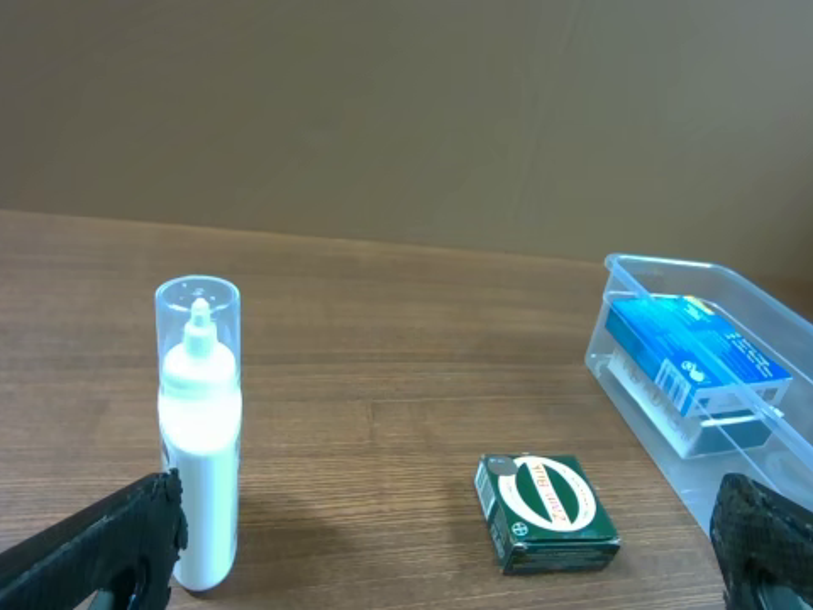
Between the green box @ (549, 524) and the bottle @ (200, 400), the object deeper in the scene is the green box.
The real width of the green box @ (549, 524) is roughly 6.6 cm.
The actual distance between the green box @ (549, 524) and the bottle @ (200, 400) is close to 18.5 cm.
